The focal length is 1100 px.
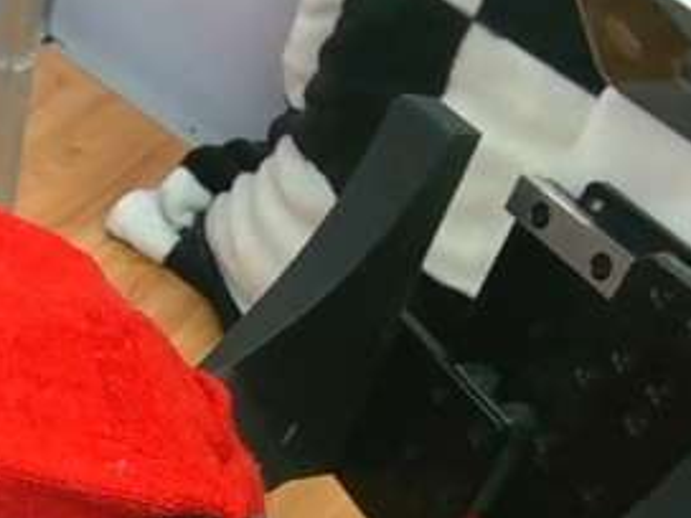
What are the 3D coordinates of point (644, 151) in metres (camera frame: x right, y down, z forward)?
(0.059, -0.021, 0.231)

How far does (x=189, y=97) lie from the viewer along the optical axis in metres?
0.973

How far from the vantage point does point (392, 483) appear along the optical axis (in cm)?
26.6

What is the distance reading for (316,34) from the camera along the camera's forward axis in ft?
2.572

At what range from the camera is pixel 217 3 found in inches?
36.52

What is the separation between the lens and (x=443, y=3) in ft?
2.113

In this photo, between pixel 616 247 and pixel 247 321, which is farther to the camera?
pixel 247 321

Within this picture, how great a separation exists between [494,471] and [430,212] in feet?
0.191

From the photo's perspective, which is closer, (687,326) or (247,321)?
(687,326)

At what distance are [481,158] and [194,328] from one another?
27.5 cm

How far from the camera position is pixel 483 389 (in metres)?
0.247

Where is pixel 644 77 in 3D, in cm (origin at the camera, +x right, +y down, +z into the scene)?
(5.6, -3.4, 22.2)

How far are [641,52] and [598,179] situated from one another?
1.27 inches

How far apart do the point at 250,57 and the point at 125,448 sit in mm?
804

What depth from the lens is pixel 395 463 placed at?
0.265 m

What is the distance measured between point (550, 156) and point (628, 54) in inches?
16.35

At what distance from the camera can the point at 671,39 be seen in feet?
0.668

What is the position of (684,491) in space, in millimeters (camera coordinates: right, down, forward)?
(56, 39, 185)

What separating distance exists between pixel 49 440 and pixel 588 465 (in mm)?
126

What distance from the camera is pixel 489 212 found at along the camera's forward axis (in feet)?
2.176
